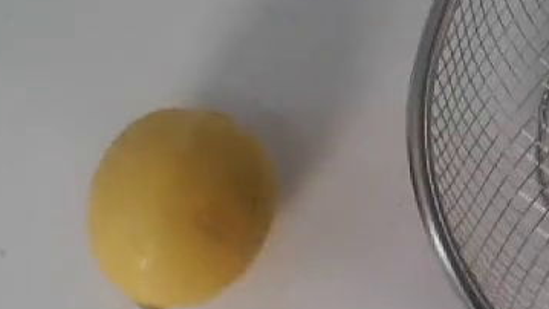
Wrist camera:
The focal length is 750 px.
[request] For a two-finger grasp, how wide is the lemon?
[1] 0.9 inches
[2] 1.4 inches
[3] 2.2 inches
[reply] 3
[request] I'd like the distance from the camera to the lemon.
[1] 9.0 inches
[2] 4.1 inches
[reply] 1
